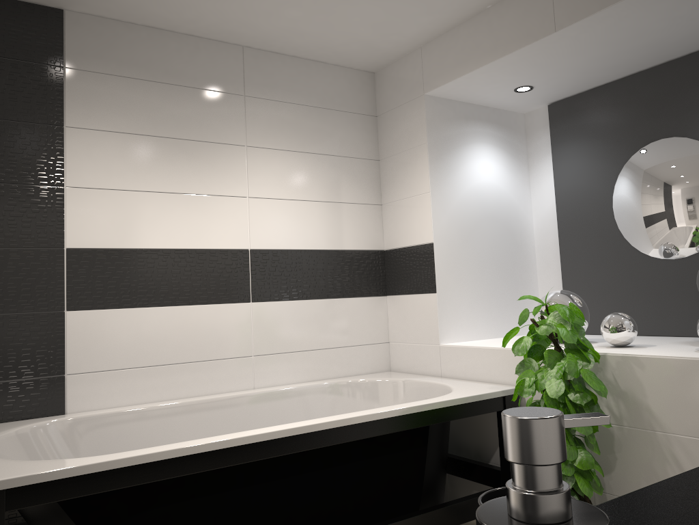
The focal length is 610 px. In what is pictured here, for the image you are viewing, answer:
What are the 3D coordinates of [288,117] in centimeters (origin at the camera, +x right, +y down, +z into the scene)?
(-35, -71, 343)

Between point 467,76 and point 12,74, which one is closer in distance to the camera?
point 12,74

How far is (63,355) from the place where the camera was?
2670 millimetres

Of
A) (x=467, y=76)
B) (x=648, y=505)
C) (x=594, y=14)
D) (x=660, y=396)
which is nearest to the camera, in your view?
(x=648, y=505)

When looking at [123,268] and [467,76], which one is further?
[467,76]

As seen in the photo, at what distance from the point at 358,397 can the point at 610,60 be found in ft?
7.18

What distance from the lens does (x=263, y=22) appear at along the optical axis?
3058 millimetres

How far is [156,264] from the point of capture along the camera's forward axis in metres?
2.94

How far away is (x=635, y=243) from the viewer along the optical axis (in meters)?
3.21

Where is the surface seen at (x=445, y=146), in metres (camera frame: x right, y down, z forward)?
(0.55, -0.55, 3.47)

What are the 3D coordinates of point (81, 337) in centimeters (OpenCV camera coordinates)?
(-120, 42, 272)

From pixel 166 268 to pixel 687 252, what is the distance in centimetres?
257

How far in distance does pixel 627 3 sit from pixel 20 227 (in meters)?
2.71

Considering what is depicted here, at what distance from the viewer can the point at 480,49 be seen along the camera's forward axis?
305 cm

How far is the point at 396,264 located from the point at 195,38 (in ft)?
5.49

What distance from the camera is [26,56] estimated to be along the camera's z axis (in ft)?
8.90

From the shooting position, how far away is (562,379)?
7.36 feet

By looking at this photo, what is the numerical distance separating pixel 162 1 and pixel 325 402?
216cm

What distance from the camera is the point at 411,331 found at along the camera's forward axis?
3485 mm

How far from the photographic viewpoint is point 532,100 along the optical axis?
363 cm

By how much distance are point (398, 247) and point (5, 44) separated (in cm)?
222

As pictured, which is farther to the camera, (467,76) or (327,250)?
(327,250)

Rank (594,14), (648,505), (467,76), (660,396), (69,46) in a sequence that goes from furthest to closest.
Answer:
(467,76) > (69,46) > (594,14) > (660,396) > (648,505)
